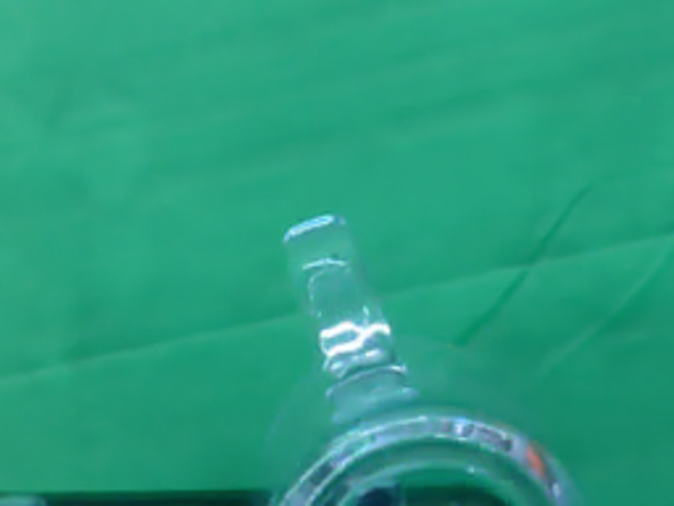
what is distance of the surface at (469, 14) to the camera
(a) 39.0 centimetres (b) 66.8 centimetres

(a) 39.0 centimetres

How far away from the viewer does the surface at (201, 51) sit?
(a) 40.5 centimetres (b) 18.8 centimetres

(a) 40.5 centimetres

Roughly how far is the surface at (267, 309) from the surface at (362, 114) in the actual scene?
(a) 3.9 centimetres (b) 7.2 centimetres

(b) 7.2 centimetres

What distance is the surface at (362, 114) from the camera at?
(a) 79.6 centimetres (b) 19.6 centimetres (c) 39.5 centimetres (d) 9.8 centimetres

(c) 39.5 centimetres

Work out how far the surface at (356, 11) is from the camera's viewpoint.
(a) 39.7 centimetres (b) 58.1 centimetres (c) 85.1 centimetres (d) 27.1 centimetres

(a) 39.7 centimetres

